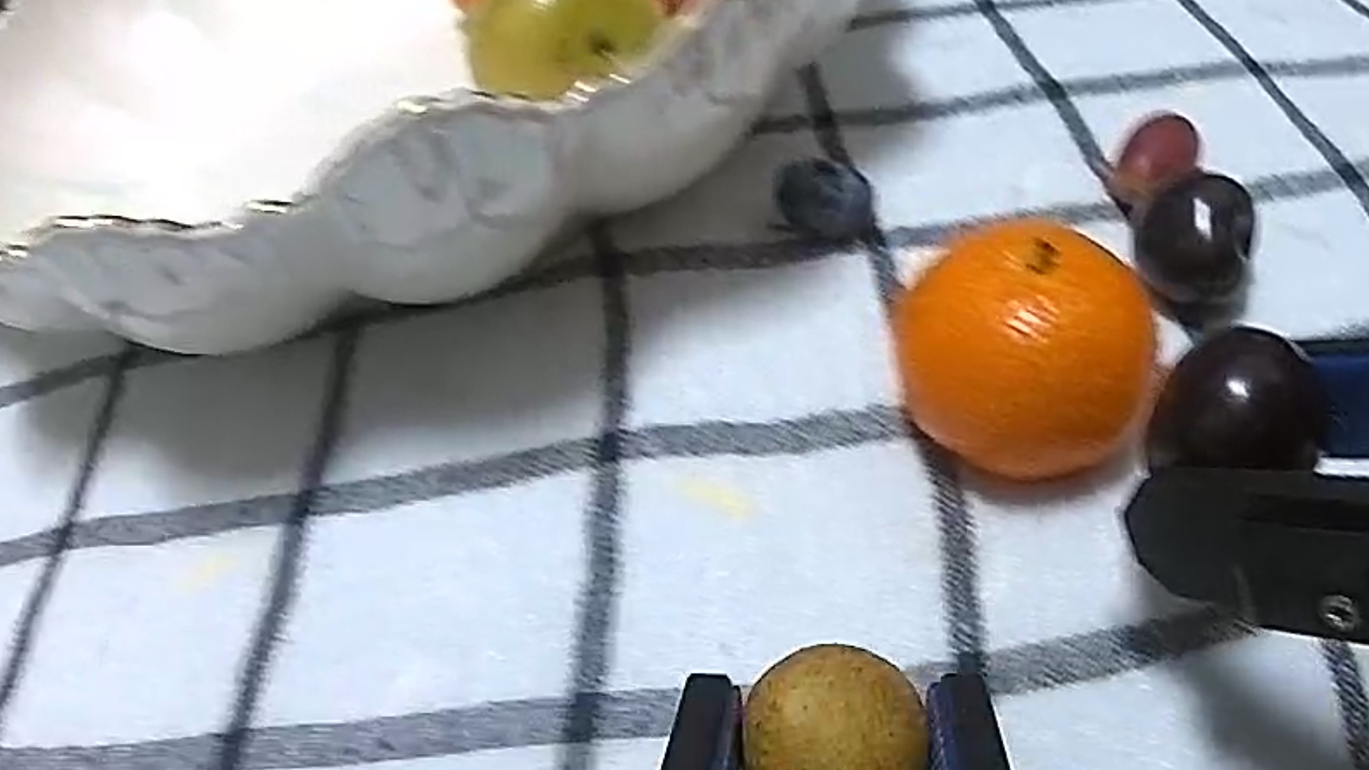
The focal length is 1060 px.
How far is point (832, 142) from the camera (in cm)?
25.4
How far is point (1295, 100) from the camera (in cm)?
25.8
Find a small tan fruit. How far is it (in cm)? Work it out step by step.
Position in the image: (839, 739)
Edges: (743, 745), (927, 745)
Size in pixels = 927 − 743 = 184 px
True size ≈ 2.0 cm
Distance from the camera = focal length × true size / size in pixels = 1060 × 2.0 / 184 = 11.5 cm
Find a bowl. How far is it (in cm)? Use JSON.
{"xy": [216, 123], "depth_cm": 27.2}
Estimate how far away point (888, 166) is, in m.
0.246
